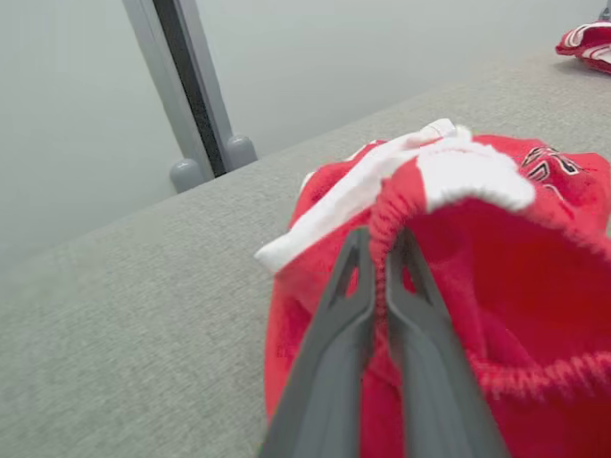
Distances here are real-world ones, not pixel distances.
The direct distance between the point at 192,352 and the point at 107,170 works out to 0.440 m.
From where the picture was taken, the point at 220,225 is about 0.280 m away.
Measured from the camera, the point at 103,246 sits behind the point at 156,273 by 0.042 m.
